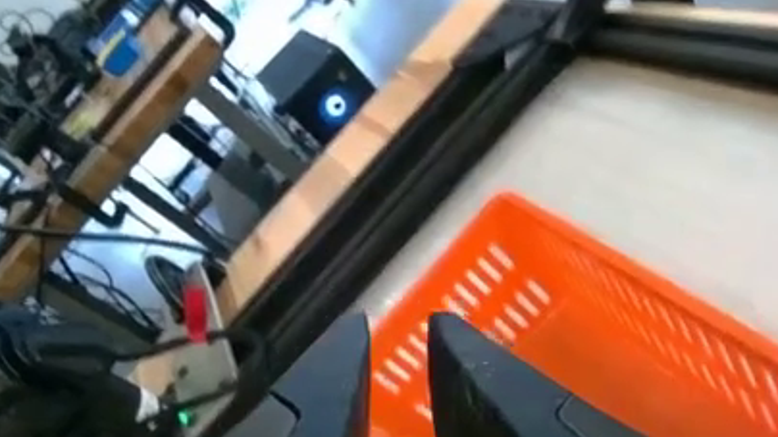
How far away along the pointing direction is the orange basket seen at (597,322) from the gripper fingertips, in inches? Round it. Just the number. 5
To get my fingers lined up with the orange basket, which way and how far do I move sideways, in inches? Round it. Just the number. Use signs: + is right. +3
